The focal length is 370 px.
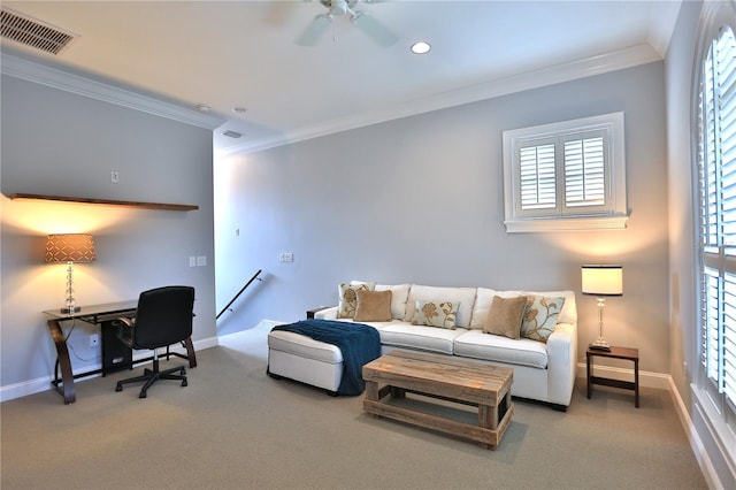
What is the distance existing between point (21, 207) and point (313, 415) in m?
3.33

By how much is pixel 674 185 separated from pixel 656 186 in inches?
15.2

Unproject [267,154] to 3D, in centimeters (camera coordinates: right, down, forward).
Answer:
(-165, -148, 612)

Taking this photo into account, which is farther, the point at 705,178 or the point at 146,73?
the point at 146,73

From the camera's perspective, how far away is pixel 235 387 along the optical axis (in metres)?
3.60

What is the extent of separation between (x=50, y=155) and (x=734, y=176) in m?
5.24

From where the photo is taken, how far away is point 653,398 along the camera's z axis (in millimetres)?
3158

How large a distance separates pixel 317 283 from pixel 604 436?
3879 millimetres

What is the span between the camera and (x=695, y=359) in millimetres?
2404

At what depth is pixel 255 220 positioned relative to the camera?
6270mm

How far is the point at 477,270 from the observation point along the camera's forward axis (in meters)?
4.26

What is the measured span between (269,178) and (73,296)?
3.12m

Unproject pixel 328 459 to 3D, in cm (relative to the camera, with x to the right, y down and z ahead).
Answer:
(-25, 136, 236)

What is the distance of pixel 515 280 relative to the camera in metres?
4.03

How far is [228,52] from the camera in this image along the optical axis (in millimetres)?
3328

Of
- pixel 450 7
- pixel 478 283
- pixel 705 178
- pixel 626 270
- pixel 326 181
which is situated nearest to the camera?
pixel 705 178

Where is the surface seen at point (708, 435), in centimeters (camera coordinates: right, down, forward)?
(186, 104, 203)

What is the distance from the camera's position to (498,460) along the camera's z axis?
7.59 ft

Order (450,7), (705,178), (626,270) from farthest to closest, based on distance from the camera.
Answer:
(626,270), (450,7), (705,178)

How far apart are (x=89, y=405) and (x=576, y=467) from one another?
378 cm

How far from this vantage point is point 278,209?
5977 millimetres

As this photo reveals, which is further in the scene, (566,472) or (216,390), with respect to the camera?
(216,390)
